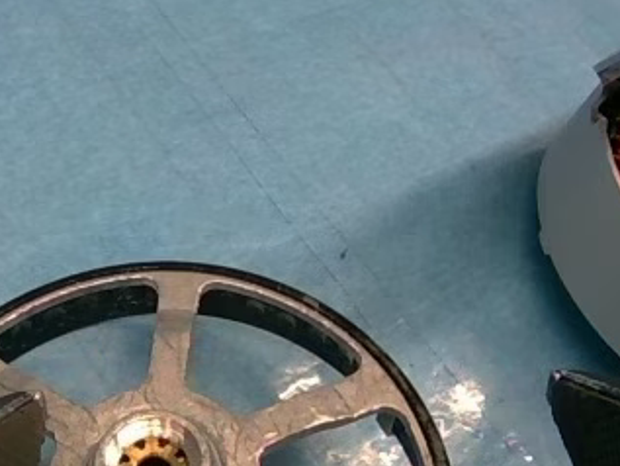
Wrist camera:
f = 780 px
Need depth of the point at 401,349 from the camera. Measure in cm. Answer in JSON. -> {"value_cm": 16.0}
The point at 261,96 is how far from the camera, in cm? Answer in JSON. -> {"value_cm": 18.5}
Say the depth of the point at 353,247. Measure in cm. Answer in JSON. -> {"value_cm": 17.0}
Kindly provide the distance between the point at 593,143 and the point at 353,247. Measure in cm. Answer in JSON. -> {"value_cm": 5.2}
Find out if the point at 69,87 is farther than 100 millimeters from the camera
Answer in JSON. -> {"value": true}
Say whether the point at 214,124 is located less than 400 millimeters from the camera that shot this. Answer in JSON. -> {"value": true}
